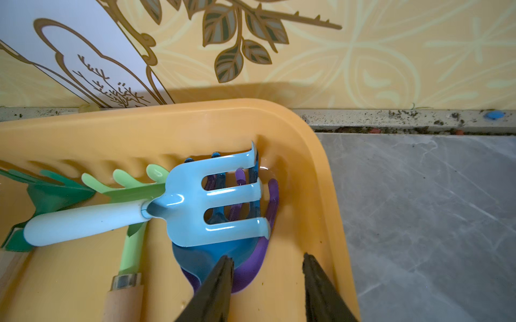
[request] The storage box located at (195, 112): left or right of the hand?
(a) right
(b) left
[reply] (b)
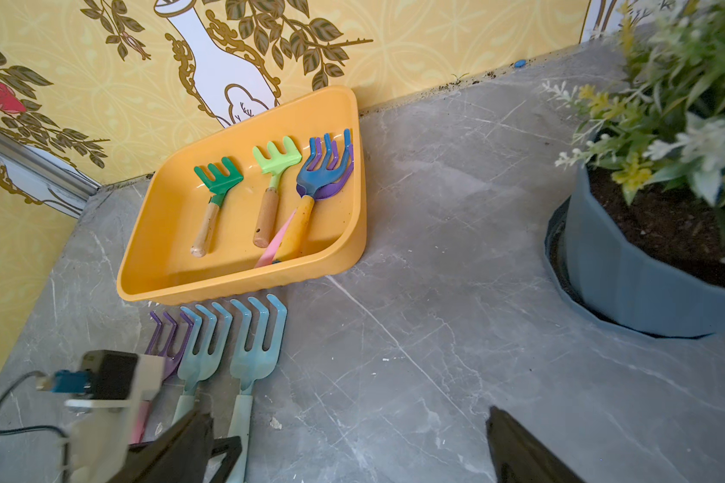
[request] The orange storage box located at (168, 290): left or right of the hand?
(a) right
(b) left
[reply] (b)
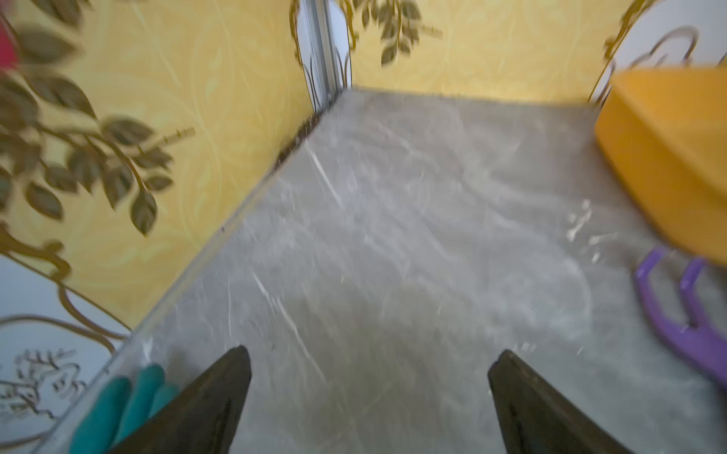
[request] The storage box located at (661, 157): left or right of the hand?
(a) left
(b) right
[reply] (b)
